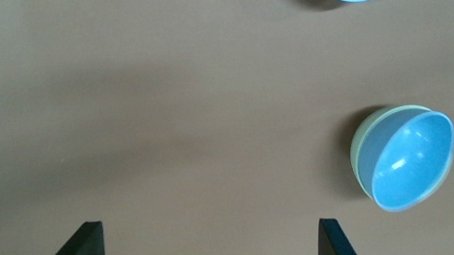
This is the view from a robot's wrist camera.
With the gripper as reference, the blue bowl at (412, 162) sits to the right.
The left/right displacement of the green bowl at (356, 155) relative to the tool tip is 158 mm to the right.
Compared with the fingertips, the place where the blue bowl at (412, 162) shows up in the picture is higher.
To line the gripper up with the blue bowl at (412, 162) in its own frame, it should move 245 mm to the right and 62 mm down.
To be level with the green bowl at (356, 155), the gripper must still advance 281 mm.
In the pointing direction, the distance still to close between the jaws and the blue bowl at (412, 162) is 313 mm.
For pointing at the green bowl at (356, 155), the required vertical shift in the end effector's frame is down.
